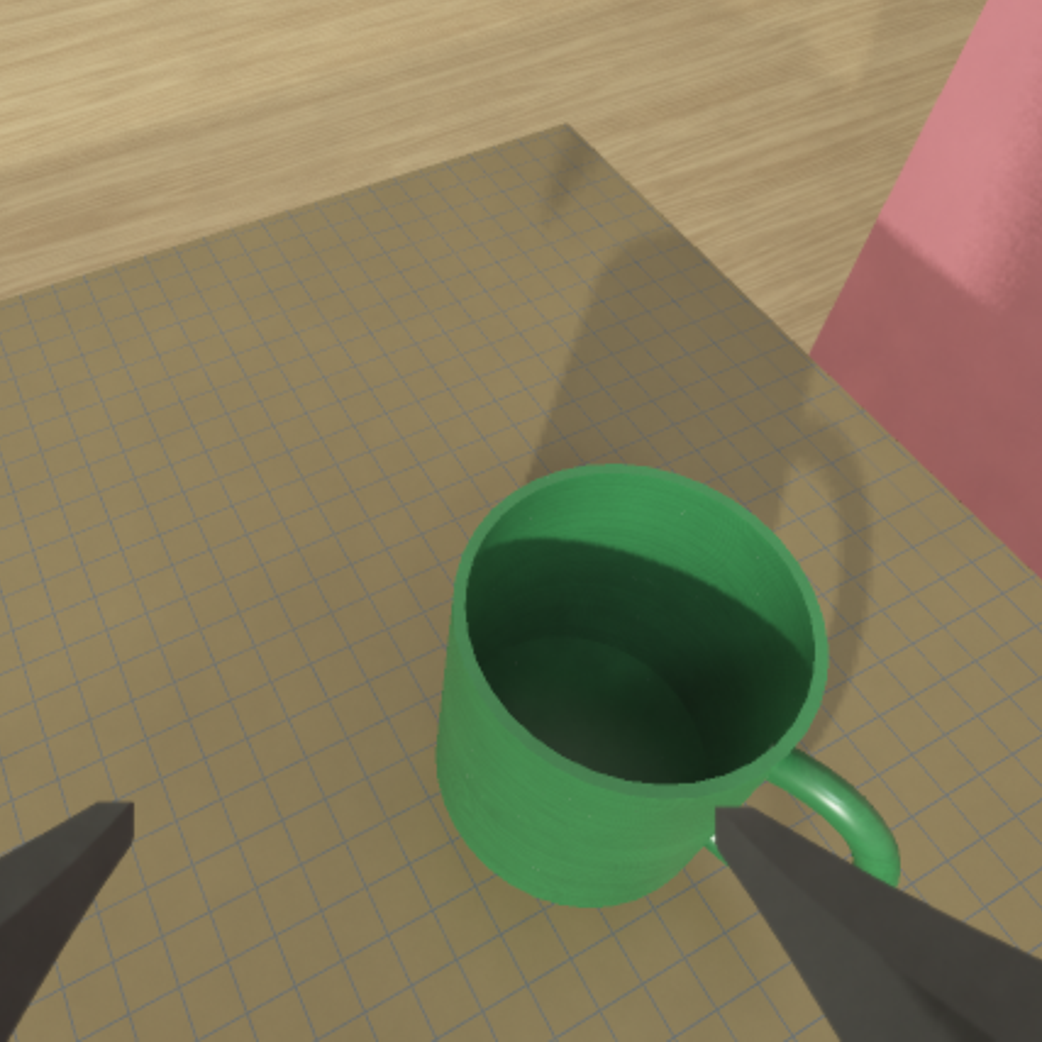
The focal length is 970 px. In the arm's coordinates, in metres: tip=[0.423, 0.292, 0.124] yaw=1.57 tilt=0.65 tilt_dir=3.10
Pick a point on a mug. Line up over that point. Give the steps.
Mug: pixel (630, 684)
Spot straight below the gripper: (405, 992)
Error right in the picture: about 0.073 m
Error up in the picture: about 0.090 m
Picture right, in the arm's axes = (cos(yaw), sin(yaw)) = (cos(1.57), sin(1.57)) = (0.001, 1.000)
Picture up, in the arm's axes = (-sin(yaw), cos(yaw)) = (-1.000, 0.001)
Move = error right * picture right + error up * picture up = 0.073 * (0.001, 1.000) + 0.090 * (-1.000, 0.001) = (-0.090, 0.073) m
New position = tip + move = (0.423, 0.292) + (-0.090, 0.073) = (0.333, 0.365) m
Length of the move = sqrt((-0.090)^2 + 0.073^2) = 0.116 m
Already lined up (within 0.02 m)? 0.116 >= 0.02, so no
